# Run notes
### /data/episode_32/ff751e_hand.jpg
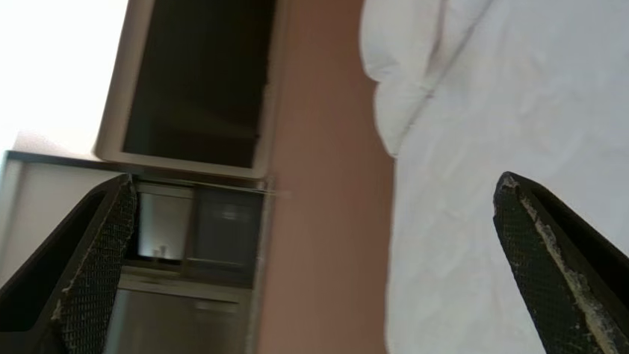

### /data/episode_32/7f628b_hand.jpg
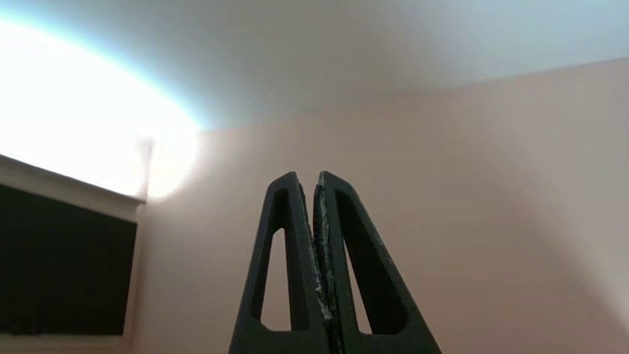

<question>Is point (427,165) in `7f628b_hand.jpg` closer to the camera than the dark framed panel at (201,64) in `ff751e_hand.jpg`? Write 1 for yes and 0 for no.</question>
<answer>1</answer>
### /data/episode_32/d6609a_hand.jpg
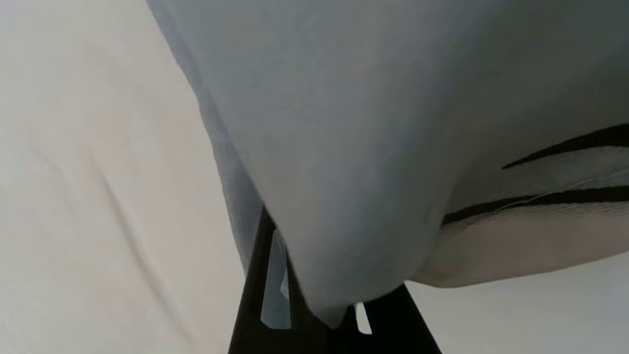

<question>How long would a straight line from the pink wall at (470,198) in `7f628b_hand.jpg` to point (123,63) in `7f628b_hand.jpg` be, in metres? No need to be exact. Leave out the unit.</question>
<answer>1.8</answer>
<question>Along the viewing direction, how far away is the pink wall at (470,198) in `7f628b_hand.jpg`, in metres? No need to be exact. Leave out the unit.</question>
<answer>2.3</answer>
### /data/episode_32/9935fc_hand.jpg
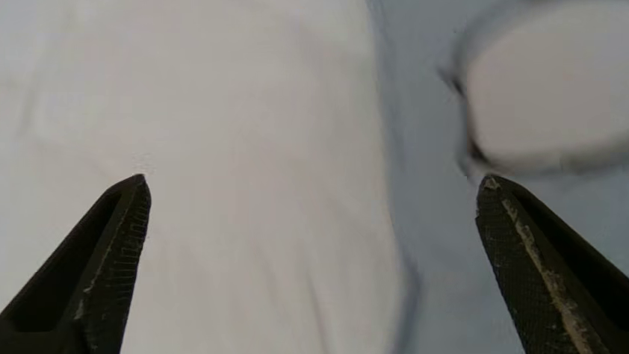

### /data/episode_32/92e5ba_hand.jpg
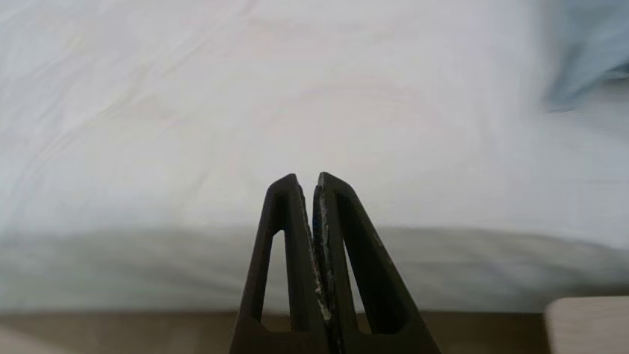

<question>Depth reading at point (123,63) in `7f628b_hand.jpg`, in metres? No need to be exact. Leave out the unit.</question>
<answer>2.3</answer>
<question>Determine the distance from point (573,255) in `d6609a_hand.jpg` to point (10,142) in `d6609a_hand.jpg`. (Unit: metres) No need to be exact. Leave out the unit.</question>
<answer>0.3</answer>
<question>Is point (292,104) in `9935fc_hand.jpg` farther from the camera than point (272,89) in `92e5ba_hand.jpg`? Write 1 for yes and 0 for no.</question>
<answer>0</answer>
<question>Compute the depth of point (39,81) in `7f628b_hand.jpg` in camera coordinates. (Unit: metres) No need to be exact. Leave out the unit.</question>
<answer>2.5</answer>
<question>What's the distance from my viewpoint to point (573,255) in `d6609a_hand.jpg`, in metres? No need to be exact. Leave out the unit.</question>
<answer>0.2</answer>
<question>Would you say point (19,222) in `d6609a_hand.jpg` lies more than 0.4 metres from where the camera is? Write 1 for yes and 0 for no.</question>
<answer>0</answer>
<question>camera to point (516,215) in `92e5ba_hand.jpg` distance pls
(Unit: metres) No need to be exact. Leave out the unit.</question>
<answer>0.5</answer>
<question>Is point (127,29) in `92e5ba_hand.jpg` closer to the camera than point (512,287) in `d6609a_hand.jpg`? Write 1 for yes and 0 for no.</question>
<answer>0</answer>
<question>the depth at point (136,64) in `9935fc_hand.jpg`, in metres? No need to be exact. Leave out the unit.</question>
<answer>0.4</answer>
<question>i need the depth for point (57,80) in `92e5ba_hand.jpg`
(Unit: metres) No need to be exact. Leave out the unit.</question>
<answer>0.7</answer>
